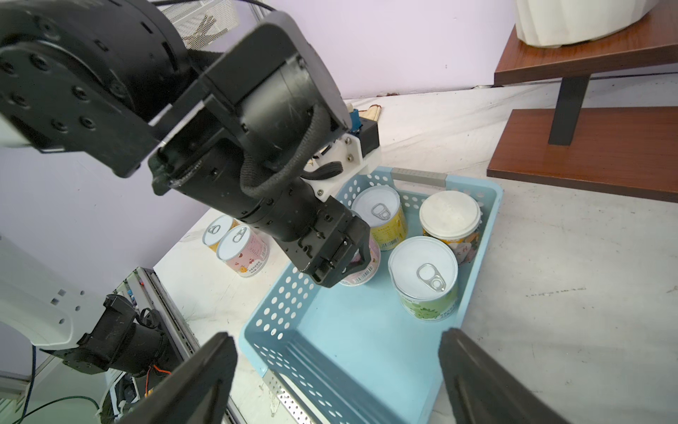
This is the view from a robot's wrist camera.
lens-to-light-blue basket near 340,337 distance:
31.8 cm
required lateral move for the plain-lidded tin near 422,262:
right
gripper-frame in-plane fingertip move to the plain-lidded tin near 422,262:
right 9.9 cm and down 8.8 cm
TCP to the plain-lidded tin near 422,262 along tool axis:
15.7 cm
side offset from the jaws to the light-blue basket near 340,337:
right 0.5 cm
